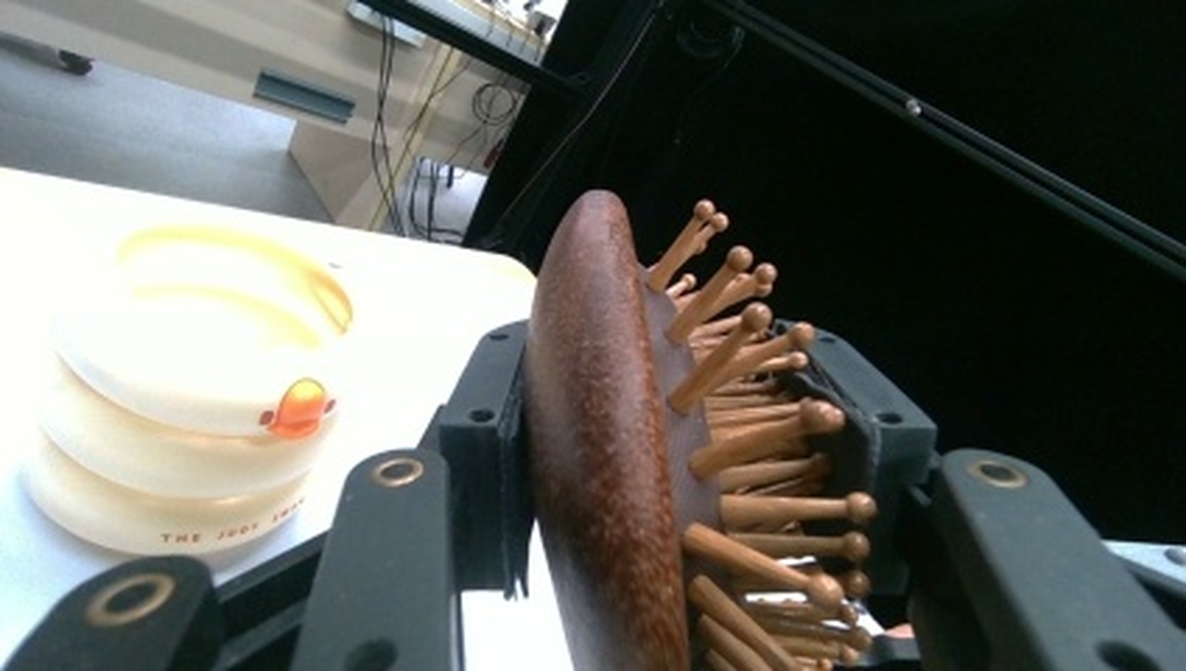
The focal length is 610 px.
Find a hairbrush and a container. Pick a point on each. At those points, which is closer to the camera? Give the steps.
Hairbrush: at (602, 431), depth ~ 7.1 cm
Container: at (194, 378), depth ~ 18.2 cm
Comparison: 7.1 < 18.2
Closer to the camera: hairbrush
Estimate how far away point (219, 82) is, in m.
1.260
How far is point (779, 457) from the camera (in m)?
0.090
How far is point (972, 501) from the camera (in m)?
0.066
